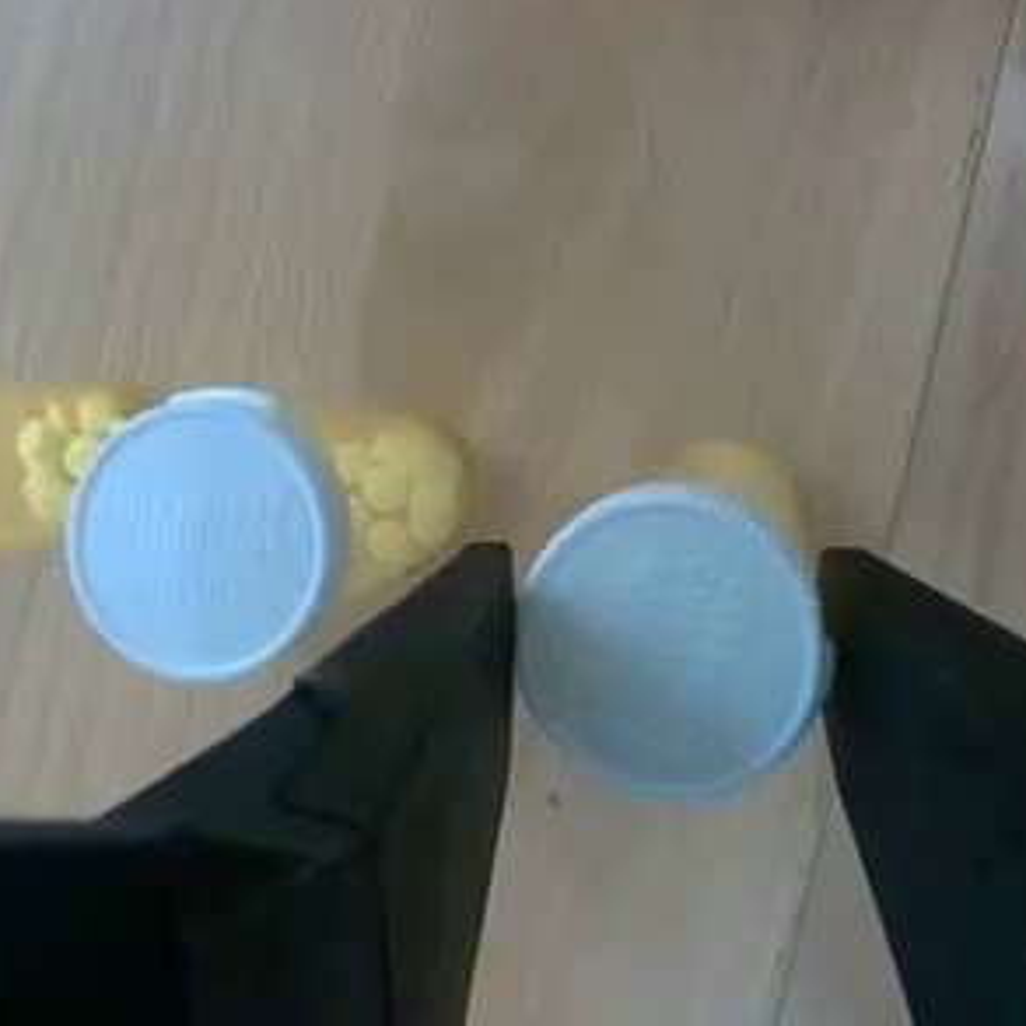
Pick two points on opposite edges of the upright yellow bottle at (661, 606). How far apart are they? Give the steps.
True size ≈ 2.6 cm
Edge pixels: (637, 489), (702, 797)
Size in pixels = √((702 - 637)² + (797 - 489)²) = 315 px
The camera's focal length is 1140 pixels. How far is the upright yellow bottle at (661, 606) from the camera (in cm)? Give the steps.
Depth = focal length · true size / size in pixels = 1140 · 2.6 / 315 = 9.4 cm
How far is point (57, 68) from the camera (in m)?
0.169
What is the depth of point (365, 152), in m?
0.163
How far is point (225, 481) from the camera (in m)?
0.104
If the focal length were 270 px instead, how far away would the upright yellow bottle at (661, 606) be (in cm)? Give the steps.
Depth = focal length · true size / size in pixels = 270 · 2.6 / 315 = 2.2 cm
